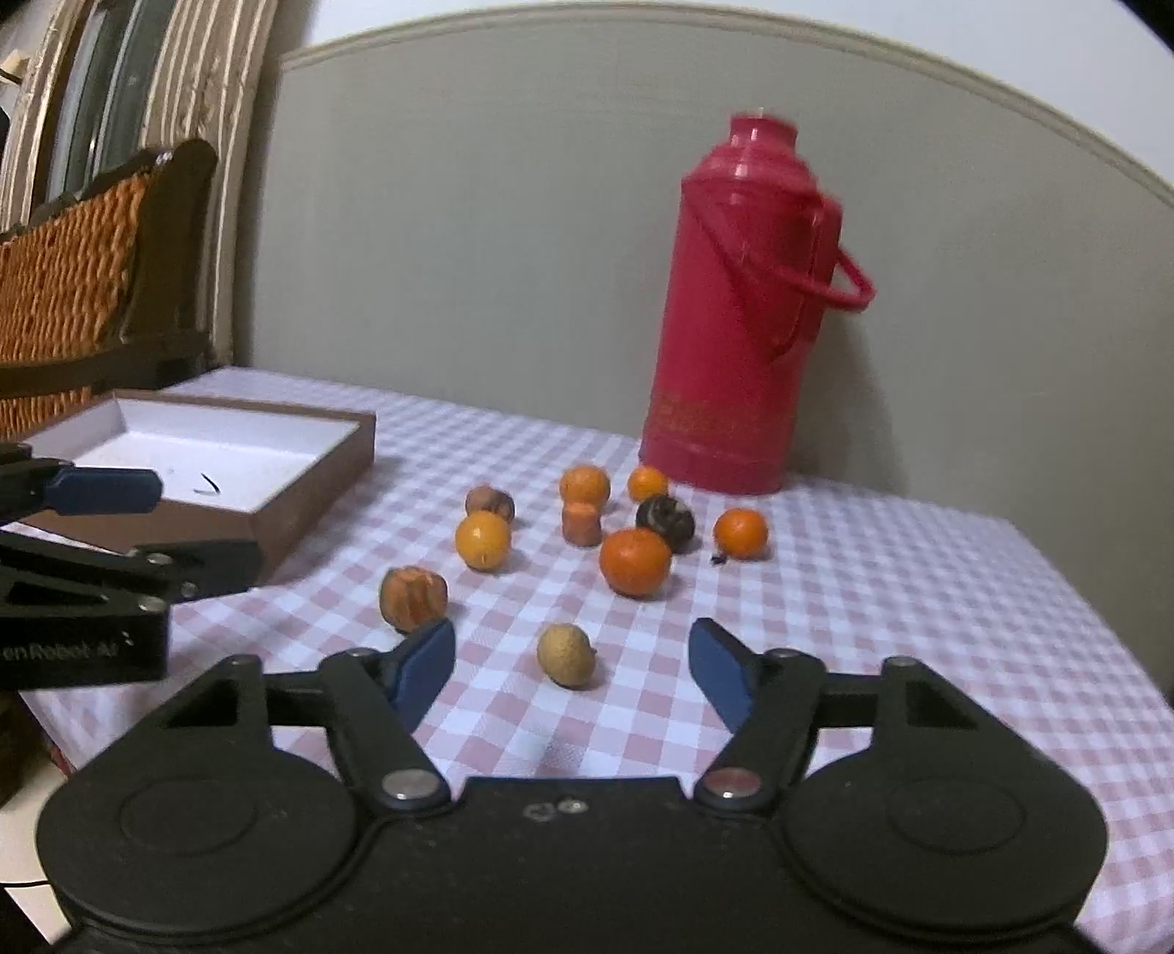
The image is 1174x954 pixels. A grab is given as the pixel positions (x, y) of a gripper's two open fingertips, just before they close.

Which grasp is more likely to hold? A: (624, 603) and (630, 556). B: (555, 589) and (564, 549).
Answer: A

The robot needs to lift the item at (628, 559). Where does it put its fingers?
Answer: [[586, 569], [677, 587]]

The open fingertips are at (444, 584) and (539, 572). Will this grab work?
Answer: No

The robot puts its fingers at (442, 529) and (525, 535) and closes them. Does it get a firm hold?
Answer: No

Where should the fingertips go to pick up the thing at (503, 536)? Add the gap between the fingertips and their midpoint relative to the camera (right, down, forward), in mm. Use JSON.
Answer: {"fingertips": [[437, 552], [527, 557]], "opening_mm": 54, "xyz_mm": [-55, 35, 322]}

